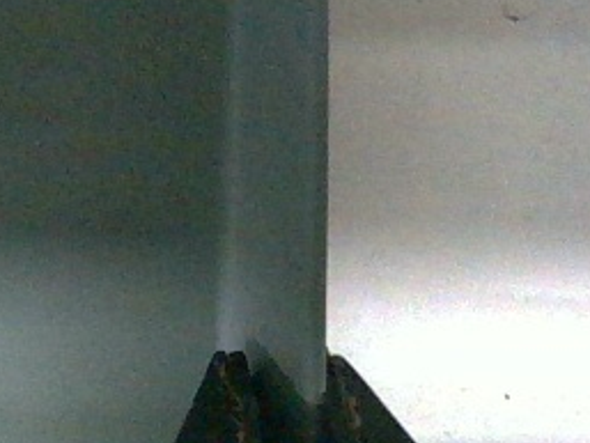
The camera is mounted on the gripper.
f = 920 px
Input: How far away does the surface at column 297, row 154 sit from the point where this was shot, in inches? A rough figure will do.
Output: roughly 4 in
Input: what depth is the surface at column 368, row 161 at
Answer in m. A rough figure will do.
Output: roughly 0.12 m
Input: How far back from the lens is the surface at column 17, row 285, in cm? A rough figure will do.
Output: roughly 10 cm
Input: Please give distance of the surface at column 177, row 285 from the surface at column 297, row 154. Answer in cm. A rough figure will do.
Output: roughly 2 cm
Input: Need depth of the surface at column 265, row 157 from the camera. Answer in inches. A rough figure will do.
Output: roughly 4 in
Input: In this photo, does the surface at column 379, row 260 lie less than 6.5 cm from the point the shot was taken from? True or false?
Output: false
